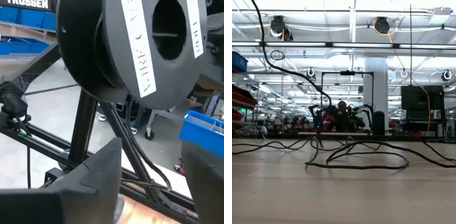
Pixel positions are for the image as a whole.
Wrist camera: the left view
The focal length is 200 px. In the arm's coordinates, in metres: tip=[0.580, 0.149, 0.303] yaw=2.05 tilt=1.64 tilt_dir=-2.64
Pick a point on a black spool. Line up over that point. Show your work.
Black spool: pixel (121, 49)
Going straight down, the gripper lands at: (153, 147)
Gap right in the image ≈ -0.026 m
Gap up in the image ≈ -0.031 m, ignoring height (the point only appears above the landing spot because of the viewpoint)
Image right, in the arm's axes = (cos(yaw), sin(yaw)) = (cos(2.05), sin(2.05)) = (-0.461, 0.887)
Image up, in the arm's axes = (-sin(yaw), cos(yaw)) = (-0.887, -0.461)
Move = gap right · image right + gap up · image up = -0.026 · (-0.461, 0.887) + (-0.031) · (-0.887, -0.461) = (0.039, -0.009) m
New position = tip + move = (0.580, 0.149) + (0.039, -0.009) = (0.619, 0.140) m
Distance to move = √(0.039² + (-0.009)²) = 0.040 m
Already lined up (within 0.02 m)? 0.040 ≥ 0.02, so no
